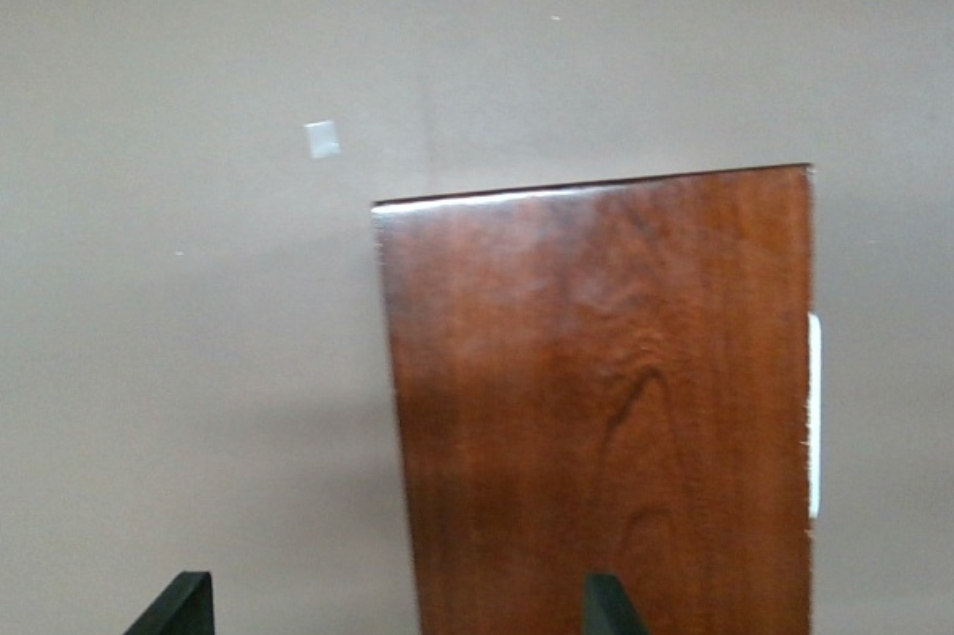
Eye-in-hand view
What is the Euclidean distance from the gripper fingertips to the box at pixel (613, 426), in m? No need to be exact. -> 0.25m
